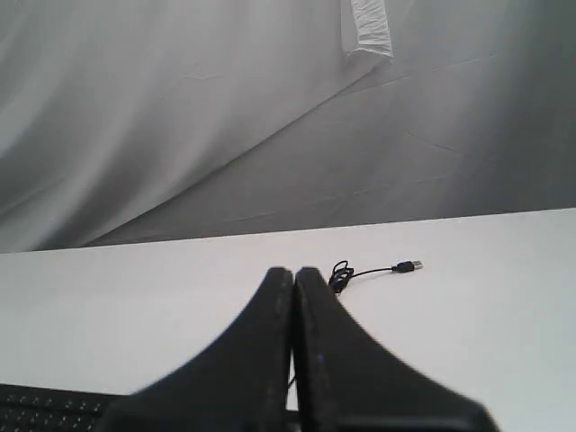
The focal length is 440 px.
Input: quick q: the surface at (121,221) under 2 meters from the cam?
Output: Yep.
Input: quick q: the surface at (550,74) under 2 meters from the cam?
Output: Yep.
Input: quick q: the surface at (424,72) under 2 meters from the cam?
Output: Yep.
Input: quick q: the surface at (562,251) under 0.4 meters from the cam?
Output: Nope.
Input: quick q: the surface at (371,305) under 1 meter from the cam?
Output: Yep.
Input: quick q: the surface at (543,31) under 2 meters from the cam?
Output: Yep.
